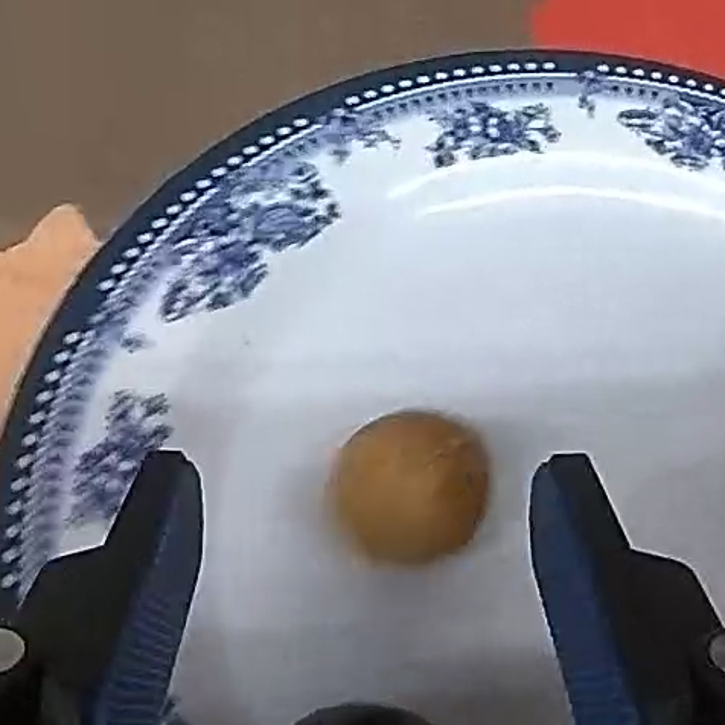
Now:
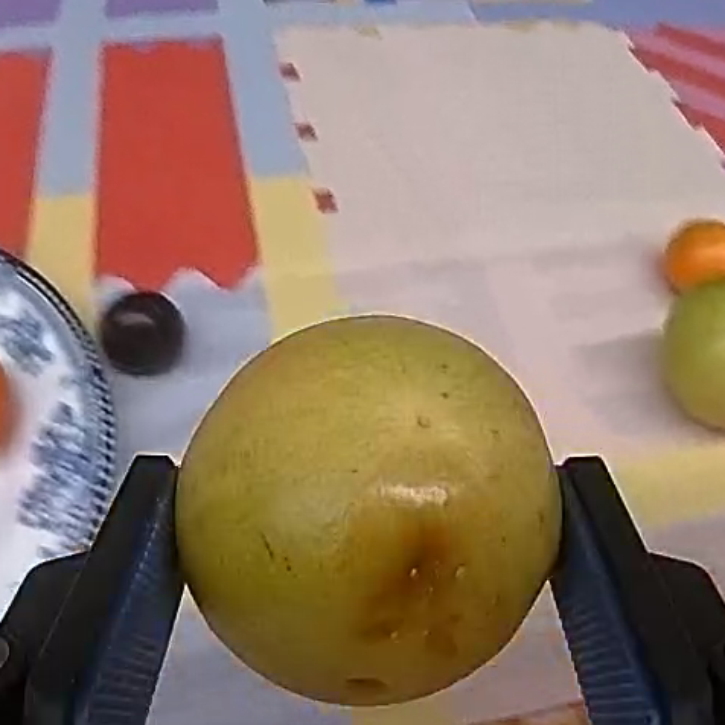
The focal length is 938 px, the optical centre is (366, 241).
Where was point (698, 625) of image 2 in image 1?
on the gripper
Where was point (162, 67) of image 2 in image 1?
out of view
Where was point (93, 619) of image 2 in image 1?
on the gripper
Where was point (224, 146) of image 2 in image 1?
out of view
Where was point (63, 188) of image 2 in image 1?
out of view
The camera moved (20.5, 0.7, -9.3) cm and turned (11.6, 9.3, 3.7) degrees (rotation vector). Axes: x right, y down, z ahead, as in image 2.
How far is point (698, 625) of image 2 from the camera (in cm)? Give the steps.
Match in image 1: it moves with the camera, so can't triangulate
Estimated depth ≈ 8.7 cm
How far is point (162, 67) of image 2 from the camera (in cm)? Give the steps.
Match in image 1: out of view, so can't triangulate
Estimated depth ≈ 43.4 cm
